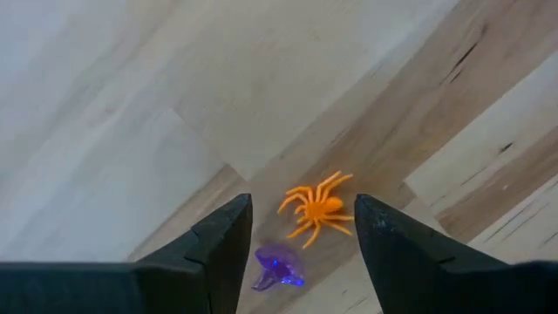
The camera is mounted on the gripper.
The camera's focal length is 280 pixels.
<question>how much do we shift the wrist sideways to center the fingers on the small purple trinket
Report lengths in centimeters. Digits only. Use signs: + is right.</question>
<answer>-1.1</answer>
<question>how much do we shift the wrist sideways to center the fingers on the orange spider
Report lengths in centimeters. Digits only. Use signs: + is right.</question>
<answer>0.5</answer>
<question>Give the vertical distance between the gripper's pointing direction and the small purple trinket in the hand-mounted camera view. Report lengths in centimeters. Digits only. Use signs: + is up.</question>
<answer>-3.0</answer>
